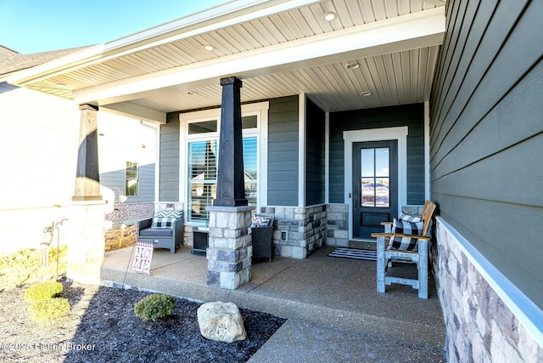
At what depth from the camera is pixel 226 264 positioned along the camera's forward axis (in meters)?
3.30

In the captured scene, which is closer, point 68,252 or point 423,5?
point 423,5

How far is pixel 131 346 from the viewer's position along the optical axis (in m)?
2.53

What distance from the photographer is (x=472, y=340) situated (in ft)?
4.46

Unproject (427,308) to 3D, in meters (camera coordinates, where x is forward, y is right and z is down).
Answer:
(2.67, 1.42, 1.15)

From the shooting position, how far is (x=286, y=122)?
493cm

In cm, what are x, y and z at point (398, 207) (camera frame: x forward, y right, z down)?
(532, 231, 46)

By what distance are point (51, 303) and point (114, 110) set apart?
11.2 ft

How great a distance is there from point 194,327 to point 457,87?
9.70 ft

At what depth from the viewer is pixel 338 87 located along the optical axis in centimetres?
448

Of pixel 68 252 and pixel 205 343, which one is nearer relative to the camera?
pixel 205 343

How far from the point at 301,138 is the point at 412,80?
1796 millimetres

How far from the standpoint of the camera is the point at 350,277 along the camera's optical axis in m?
3.68

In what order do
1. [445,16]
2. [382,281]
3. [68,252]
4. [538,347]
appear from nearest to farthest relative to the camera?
1. [538,347]
2. [445,16]
3. [382,281]
4. [68,252]

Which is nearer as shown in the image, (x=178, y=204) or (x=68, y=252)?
(x=68, y=252)

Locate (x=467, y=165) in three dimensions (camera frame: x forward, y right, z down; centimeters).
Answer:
(157, 105, -9)

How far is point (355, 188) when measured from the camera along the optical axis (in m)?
5.68

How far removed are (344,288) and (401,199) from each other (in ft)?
8.74

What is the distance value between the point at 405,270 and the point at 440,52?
2.71 m

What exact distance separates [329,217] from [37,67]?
516 centimetres

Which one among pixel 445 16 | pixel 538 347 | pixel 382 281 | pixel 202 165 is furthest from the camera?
pixel 202 165

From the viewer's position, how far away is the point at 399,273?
3828 millimetres

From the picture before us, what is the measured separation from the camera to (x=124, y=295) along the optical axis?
372 cm
